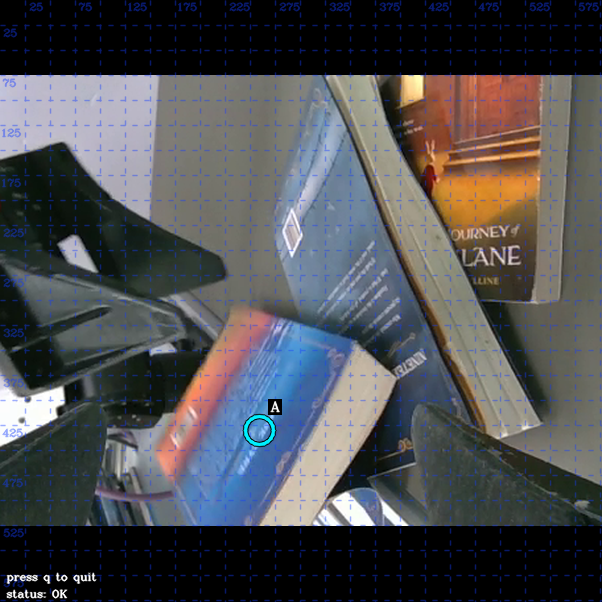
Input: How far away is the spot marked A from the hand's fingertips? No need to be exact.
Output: 0.17 m.
